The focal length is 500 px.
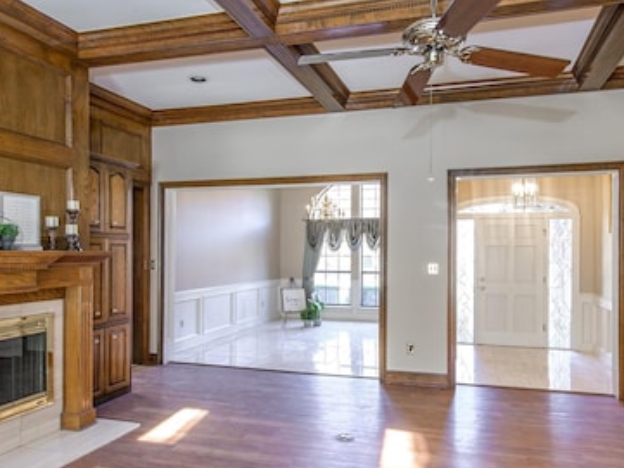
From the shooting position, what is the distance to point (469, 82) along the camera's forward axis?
189 inches

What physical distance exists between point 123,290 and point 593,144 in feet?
15.7

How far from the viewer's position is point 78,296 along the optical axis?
13.0ft

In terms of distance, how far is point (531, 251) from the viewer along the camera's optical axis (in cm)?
718

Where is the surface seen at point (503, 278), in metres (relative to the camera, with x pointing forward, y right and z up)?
(7.30, 2.87, -0.67)

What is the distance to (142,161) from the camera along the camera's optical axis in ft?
20.1

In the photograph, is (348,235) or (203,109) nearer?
(203,109)

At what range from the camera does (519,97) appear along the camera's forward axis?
4861mm

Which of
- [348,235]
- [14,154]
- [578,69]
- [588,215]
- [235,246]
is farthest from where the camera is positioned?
[348,235]

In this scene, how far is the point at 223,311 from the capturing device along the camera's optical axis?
8039 millimetres

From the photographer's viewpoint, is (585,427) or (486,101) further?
(486,101)

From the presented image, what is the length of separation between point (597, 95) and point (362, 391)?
3657mm

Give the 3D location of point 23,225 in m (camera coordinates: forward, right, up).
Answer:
(3.63, -2.03, 0.06)

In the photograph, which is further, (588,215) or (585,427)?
(588,215)

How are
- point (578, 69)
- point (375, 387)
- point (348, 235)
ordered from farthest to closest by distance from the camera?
point (348, 235)
point (375, 387)
point (578, 69)

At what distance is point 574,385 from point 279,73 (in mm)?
4343

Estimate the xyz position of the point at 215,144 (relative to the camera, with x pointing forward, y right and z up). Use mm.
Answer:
(5966, -1129, 1059)

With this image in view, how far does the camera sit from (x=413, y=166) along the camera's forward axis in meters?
5.23

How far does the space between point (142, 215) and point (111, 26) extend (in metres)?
2.79

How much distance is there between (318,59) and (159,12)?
1.35 meters

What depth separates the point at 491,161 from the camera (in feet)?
16.3

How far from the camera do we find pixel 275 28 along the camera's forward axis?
3.41 meters

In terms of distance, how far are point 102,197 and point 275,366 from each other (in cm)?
276
